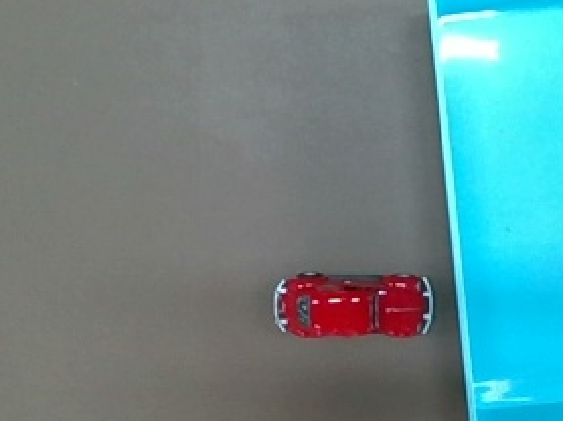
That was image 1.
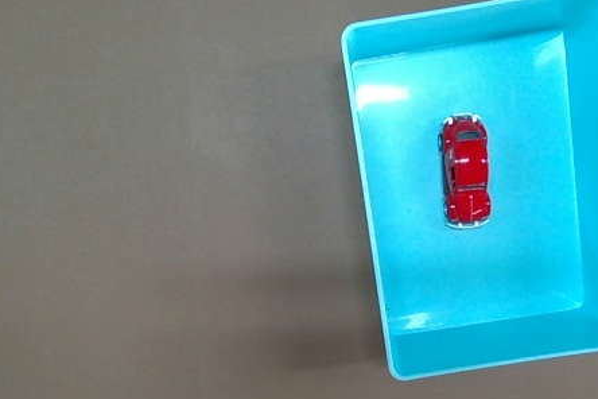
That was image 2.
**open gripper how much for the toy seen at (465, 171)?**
The width of the toy seen at (465, 171) is 43 millimetres.

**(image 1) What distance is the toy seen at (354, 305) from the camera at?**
Seen from the camera, the toy seen at (354, 305) lies at a depth of 536 millimetres.

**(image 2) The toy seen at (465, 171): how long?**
In the real world, the longest dimension of the toy seen at (465, 171) is about 108 millimetres.

